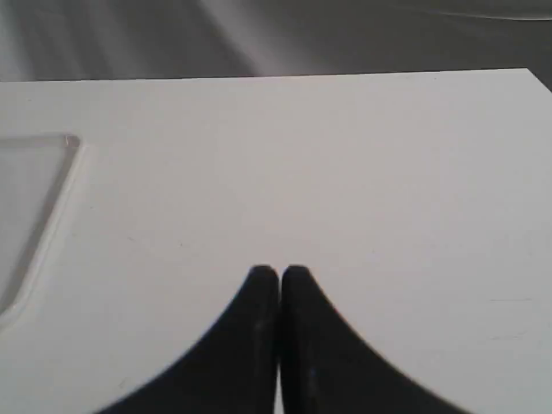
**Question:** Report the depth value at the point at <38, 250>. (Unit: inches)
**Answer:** 16.0in

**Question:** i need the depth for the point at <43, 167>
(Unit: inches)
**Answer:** 20.0in

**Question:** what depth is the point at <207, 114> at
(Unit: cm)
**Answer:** 58.9cm

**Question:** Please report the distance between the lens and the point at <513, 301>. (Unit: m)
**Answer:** 0.358m

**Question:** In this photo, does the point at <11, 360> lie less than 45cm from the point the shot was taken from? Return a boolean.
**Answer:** true

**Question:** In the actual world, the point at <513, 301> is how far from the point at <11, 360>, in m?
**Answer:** 0.325m

